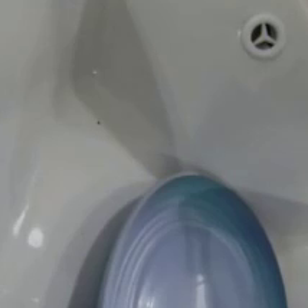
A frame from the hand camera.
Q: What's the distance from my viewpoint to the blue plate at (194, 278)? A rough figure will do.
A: approximately 15 centimetres
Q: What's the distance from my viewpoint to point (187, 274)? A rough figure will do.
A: approximately 15 centimetres
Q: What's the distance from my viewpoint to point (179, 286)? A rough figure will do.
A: approximately 14 centimetres
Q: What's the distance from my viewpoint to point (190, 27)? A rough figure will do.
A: approximately 13 centimetres
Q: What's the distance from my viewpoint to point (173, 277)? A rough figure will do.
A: approximately 14 centimetres
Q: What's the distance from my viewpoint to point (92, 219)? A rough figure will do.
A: approximately 12 centimetres
